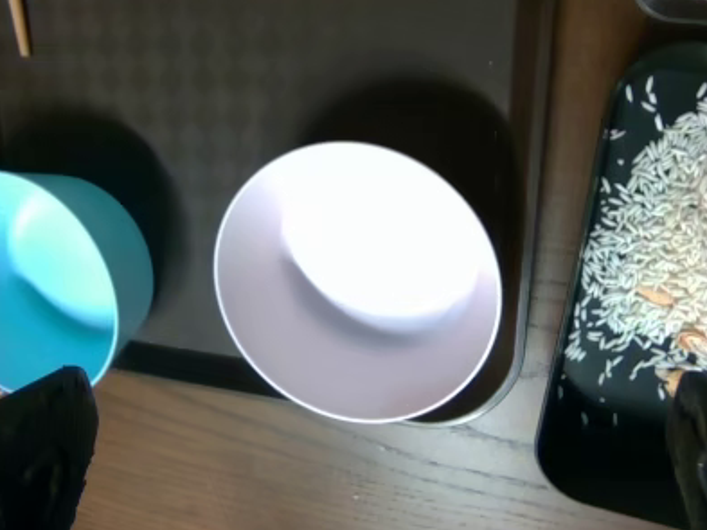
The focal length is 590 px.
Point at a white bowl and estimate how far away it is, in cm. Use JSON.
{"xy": [362, 295], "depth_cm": 27.9}
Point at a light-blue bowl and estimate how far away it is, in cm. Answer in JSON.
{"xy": [33, 248], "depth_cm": 33.2}
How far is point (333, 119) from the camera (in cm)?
26.9
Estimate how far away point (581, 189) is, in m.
0.250
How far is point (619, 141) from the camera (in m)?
0.240
